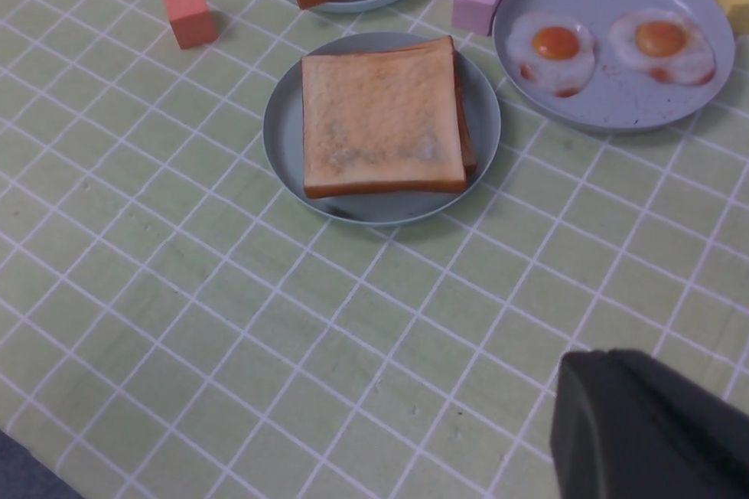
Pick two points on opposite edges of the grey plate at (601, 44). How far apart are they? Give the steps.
True size ≈ 19.1 cm
Opposite edges: (494, 44), (734, 44)
Size in the image = 734 − 494 = 240 px
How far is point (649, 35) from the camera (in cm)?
58.5
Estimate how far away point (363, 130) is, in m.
0.519
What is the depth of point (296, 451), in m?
0.457
